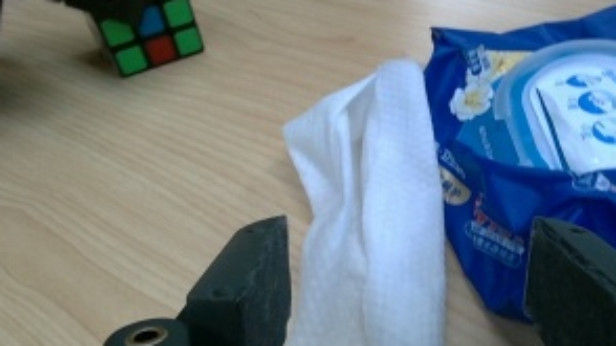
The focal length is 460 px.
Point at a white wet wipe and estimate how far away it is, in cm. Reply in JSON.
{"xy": [380, 231], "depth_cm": 16.7}
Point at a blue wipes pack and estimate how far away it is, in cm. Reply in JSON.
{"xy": [608, 137], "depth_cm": 16.7}
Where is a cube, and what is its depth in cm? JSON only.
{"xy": [149, 24], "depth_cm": 27.4}
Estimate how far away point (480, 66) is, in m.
0.216
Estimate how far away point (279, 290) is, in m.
0.093
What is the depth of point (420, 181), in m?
0.180
